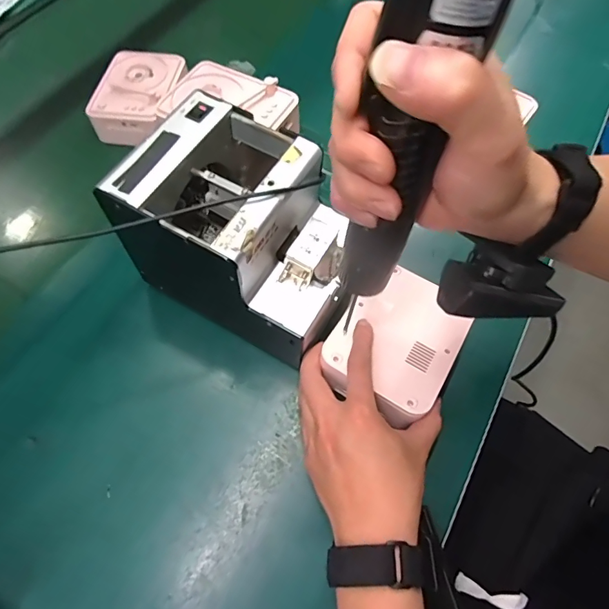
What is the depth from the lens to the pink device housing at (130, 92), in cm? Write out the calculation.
Edge pixels: (157, 52), (107, 143)
True size parallel to the image plane ≈ 13.2 cm
Size in the image = √((157 - 107)² + (143 - 52)²) = 104 px
Focal length ≈ 440 px
Depth = focal length × true size / size in the image = 440 × 13.2 / 104 = 55.8 cm
